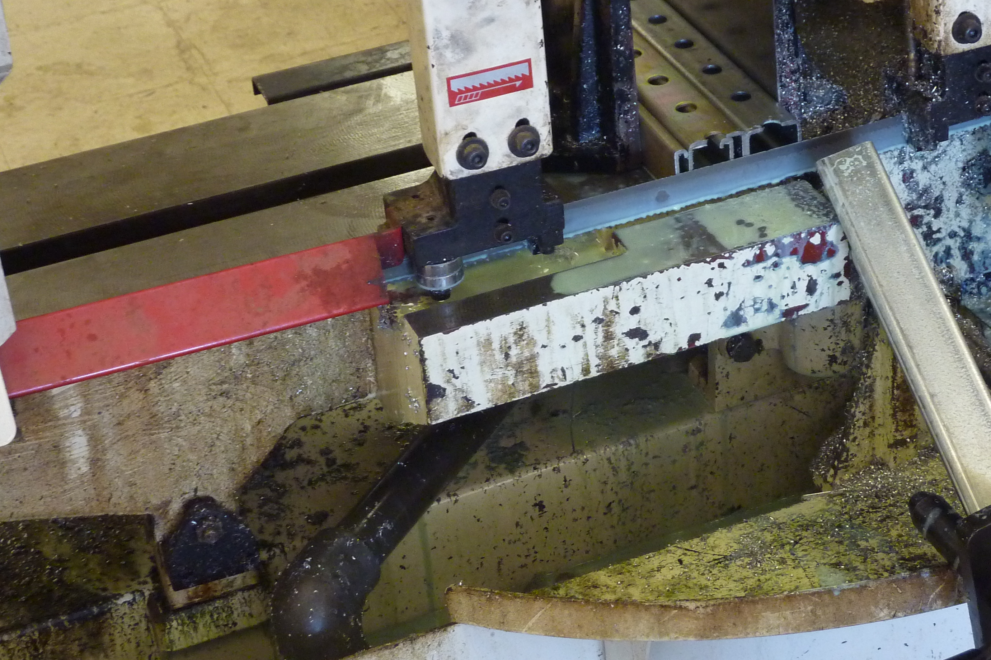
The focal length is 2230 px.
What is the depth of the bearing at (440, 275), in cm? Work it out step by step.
Edges: (417, 280), (463, 269)
Real span ~ 3.1 cm
Span in the image = sqrt((463 - 417)**2 + (280 - 269)**2) = 47 px
Distance = focal length * real span / span in the image = 2230 * 3.1 / 47 = 147.1 cm
